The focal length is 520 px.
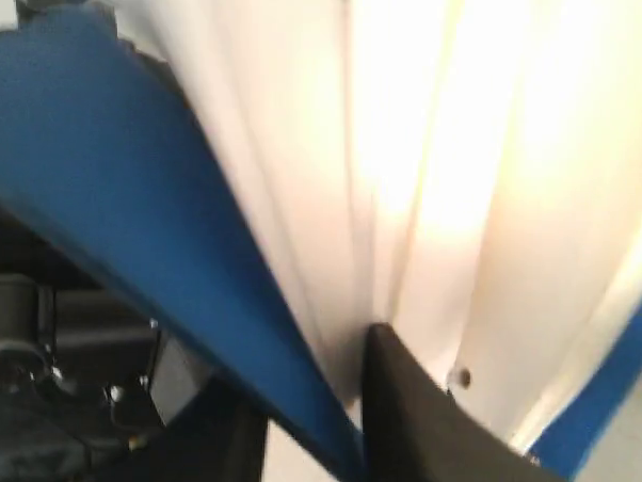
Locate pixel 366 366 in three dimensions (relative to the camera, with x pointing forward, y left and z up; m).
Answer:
(0.107, -0.009, -0.025)

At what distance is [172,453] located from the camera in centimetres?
7.1

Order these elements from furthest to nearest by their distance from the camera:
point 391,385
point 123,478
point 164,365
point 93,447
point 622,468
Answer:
1. point 93,447
2. point 164,365
3. point 622,468
4. point 391,385
5. point 123,478

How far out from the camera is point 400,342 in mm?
107

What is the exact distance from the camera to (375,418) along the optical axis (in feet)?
0.329

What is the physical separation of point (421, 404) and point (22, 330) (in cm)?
46.0

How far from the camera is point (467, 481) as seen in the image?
6.4cm

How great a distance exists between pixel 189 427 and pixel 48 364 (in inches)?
18.25

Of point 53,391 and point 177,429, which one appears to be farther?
point 53,391

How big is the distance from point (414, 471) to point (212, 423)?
30mm

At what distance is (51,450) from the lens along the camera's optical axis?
1.914 ft

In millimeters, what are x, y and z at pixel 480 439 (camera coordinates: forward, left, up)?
(74, -22, -27)

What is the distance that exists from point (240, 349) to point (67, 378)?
48.2 centimetres

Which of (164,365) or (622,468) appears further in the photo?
(164,365)

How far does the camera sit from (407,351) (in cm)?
10.3

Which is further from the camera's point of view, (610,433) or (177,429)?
(610,433)

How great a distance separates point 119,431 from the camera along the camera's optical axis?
608 millimetres

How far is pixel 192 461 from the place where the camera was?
69 mm

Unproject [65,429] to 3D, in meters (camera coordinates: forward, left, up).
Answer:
(0.571, 0.272, -0.200)

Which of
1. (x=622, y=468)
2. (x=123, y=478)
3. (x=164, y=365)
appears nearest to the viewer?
(x=123, y=478)

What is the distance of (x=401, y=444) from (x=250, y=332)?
3.2 cm

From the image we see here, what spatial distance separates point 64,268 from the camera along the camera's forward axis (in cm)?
55.1

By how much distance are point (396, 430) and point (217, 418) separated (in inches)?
1.07
